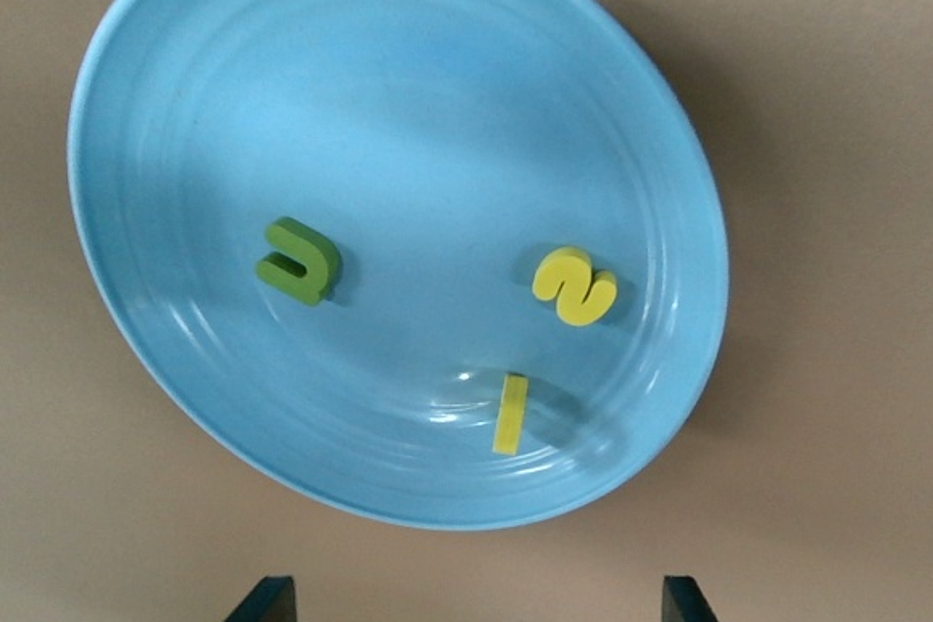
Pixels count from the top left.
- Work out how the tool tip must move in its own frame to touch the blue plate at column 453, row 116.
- 0.009 meters to the left; 0.127 meters up; 0.023 meters forward.
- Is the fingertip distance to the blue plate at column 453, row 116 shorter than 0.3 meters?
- Yes.
